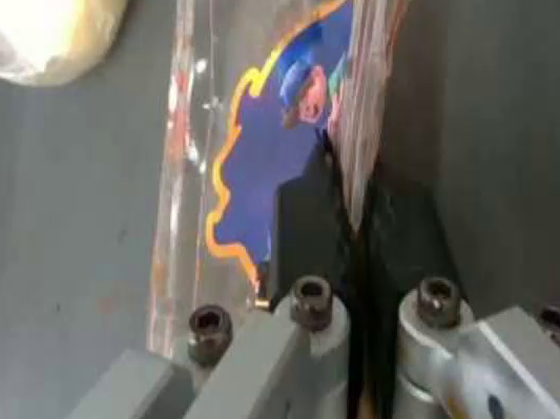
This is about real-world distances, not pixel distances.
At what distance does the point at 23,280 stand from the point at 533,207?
10.79 inches

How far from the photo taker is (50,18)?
10.11 inches

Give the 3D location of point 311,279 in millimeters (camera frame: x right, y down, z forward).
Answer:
(6, 10, 93)

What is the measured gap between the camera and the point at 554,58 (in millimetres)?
123

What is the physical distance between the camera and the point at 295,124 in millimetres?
146

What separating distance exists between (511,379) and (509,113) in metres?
0.074

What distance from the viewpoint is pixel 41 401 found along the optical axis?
0.260 m

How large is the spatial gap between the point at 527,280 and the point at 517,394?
0.058m

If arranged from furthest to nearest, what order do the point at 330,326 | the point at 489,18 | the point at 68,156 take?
the point at 68,156 → the point at 489,18 → the point at 330,326

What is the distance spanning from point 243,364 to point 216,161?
0.327ft

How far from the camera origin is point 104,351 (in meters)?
0.229

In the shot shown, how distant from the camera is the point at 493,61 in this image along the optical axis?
0.133 meters

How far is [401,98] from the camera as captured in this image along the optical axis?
151 millimetres

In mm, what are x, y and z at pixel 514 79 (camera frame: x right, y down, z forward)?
(62, -26, 129)

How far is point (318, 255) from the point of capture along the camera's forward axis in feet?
0.332

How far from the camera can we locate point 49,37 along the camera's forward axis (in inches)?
10.33

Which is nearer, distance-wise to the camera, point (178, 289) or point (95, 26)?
point (178, 289)

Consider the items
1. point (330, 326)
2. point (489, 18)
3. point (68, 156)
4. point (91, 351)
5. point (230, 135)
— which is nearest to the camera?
point (330, 326)

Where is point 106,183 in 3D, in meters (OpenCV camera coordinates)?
(-0.084, -0.010, 0.250)

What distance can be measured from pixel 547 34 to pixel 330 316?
8.4 cm

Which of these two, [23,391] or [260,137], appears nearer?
[260,137]

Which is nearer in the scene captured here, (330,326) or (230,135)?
(330,326)
